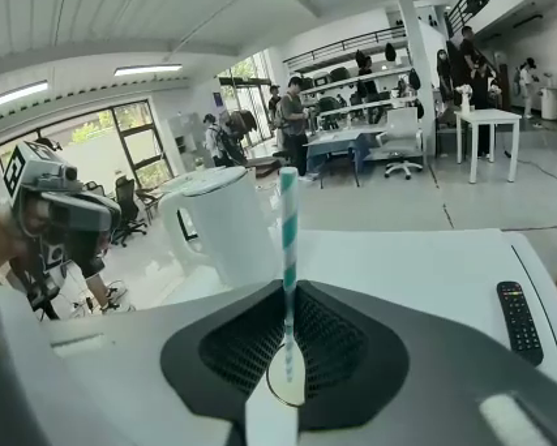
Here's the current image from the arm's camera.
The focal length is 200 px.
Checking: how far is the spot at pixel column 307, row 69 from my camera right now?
2737 millimeters.
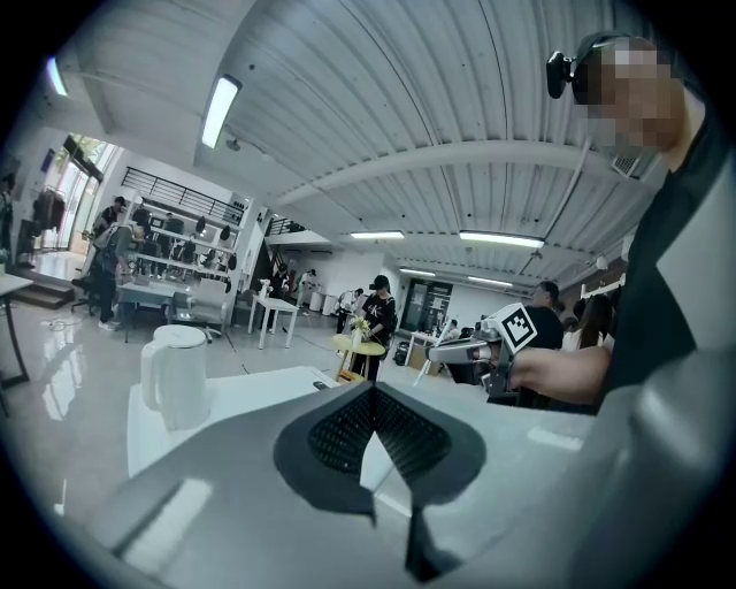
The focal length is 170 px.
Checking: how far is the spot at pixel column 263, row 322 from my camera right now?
2494 millimeters.
